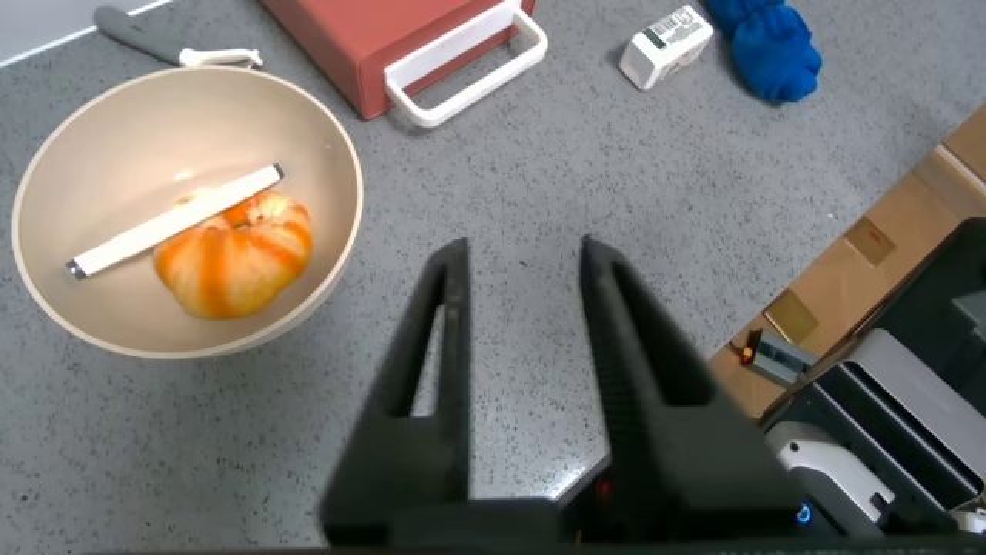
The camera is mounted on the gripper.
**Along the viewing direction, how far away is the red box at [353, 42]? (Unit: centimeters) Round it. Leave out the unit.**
37

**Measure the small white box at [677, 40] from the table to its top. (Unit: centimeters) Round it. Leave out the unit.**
4

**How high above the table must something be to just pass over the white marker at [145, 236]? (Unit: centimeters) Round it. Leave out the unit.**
7

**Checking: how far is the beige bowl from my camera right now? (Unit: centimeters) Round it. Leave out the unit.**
34

